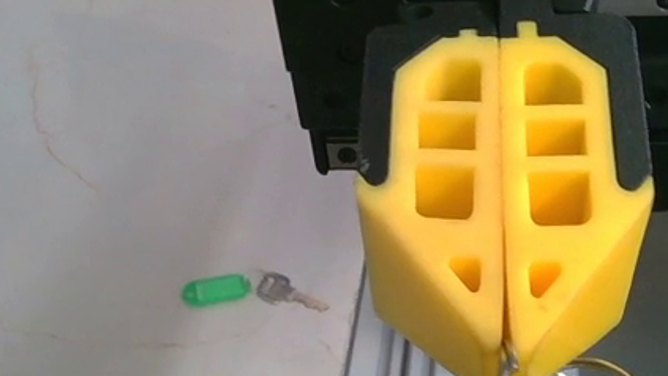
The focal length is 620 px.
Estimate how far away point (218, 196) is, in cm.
50.3
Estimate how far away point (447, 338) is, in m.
0.102
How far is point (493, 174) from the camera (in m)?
0.107
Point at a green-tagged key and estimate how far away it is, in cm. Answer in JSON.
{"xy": [220, 289], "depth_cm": 44.7}
